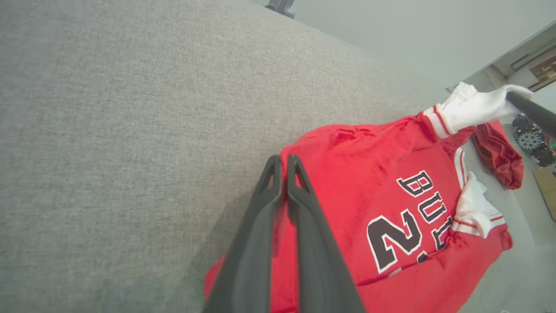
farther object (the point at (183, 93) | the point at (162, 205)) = point at (183, 93)
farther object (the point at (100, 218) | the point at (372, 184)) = point at (372, 184)
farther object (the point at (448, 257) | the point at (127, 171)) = point at (448, 257)
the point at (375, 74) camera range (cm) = 34.0
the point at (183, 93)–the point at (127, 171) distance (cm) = 7.3
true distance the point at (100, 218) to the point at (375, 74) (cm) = 37.8
